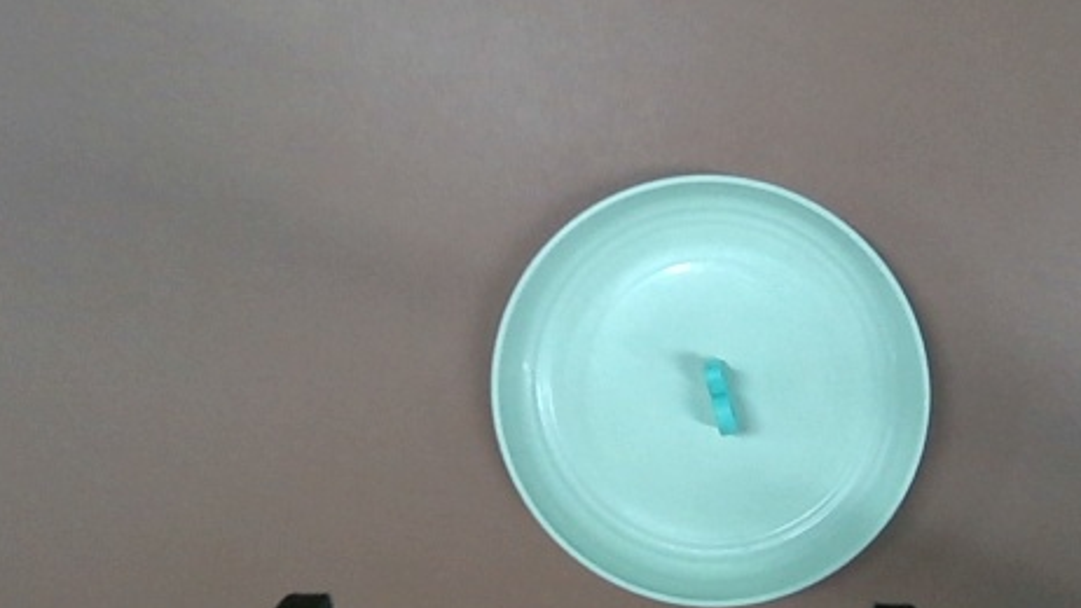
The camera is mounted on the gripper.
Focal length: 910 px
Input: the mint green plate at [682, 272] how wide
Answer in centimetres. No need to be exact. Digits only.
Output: 20
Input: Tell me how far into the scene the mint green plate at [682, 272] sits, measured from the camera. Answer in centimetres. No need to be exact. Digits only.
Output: 43
